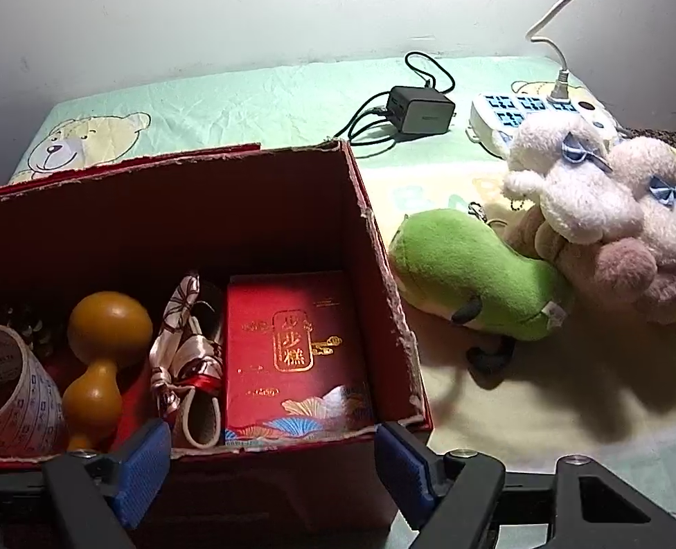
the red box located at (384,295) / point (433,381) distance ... 13 centimetres
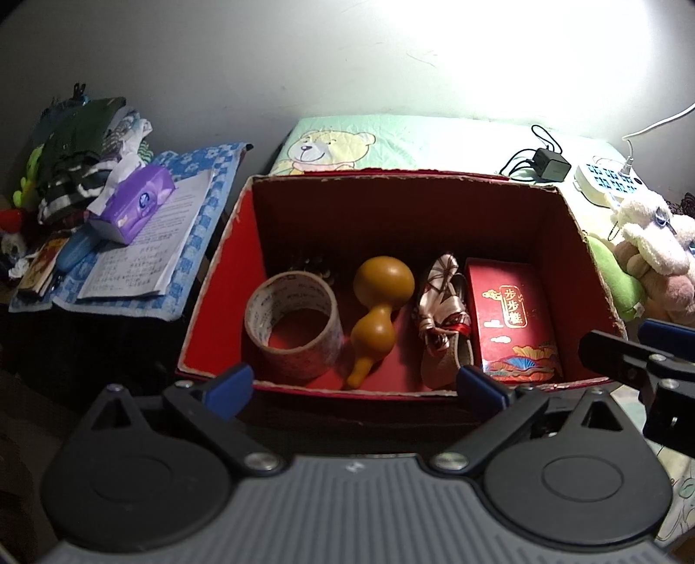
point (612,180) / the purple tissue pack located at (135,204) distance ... 82 centimetres
